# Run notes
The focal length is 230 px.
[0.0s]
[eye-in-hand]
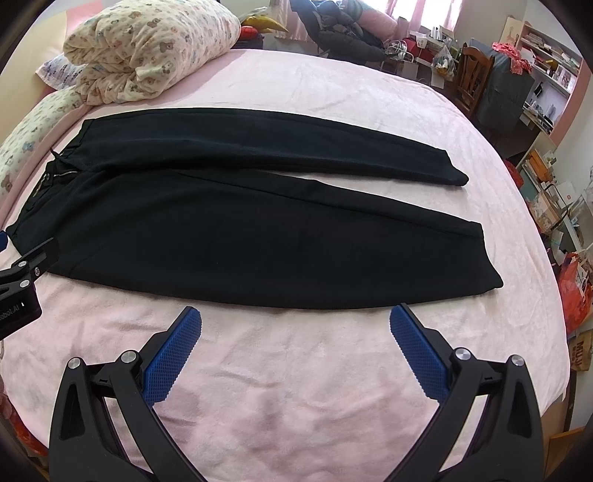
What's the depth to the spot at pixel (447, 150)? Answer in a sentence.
Measured from the camera, the spot at pixel (447, 150) is 48.6 centimetres away.
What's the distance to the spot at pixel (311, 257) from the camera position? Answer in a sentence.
In camera coordinates, the spot at pixel (311, 257) has a depth of 26.0 centimetres.
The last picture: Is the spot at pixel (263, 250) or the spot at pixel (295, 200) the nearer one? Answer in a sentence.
The spot at pixel (263, 250) and the spot at pixel (295, 200) differ in depth, and the closer of them is the spot at pixel (263, 250).
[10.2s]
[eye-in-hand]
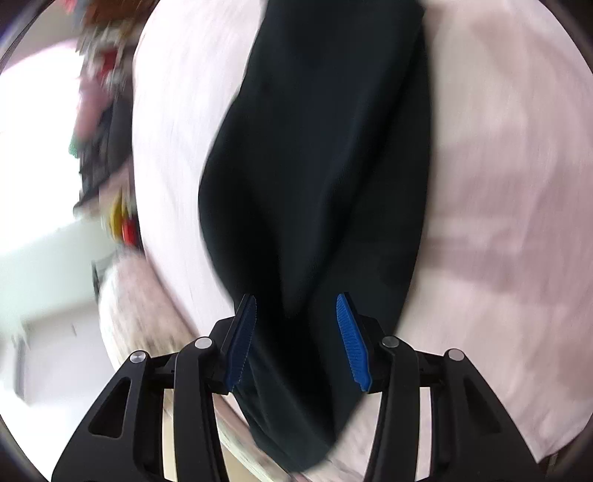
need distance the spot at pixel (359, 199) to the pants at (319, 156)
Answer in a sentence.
Between the spot at pixel (359, 199) and the pants at (319, 156), the distance is 4.0 centimetres.
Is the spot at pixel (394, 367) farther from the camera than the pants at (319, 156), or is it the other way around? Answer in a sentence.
Between the spot at pixel (394, 367) and the pants at (319, 156), the object deeper in the scene is the pants at (319, 156).
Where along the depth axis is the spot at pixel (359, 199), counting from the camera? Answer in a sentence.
The camera's distance to the spot at pixel (359, 199) comes out to 13.0 centimetres.
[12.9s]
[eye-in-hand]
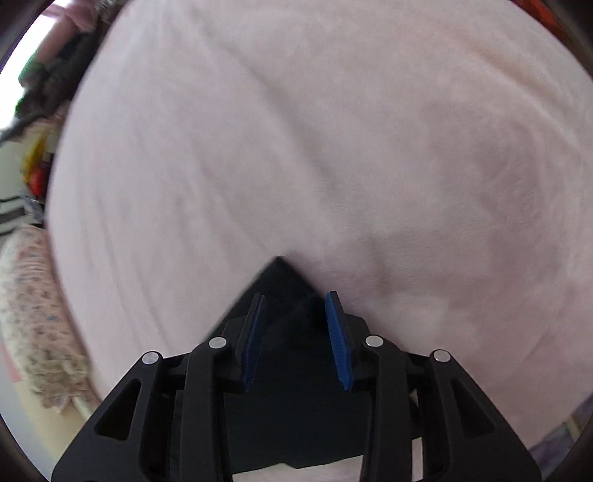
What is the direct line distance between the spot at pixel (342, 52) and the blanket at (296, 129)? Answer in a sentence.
The direct distance between the spot at pixel (342, 52) and the blanket at (296, 129) works out to 8.1 centimetres.
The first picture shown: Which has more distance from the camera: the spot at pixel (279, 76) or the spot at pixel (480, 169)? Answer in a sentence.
When the spot at pixel (480, 169) and the spot at pixel (279, 76) are compared by camera distance, the farther is the spot at pixel (279, 76).
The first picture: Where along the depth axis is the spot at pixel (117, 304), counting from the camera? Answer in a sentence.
The distance between the lens and the spot at pixel (117, 304) is 19.7 centimetres.
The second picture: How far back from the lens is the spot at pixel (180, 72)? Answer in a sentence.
From the look of it, the spot at pixel (180, 72) is 27.9 centimetres from the camera.
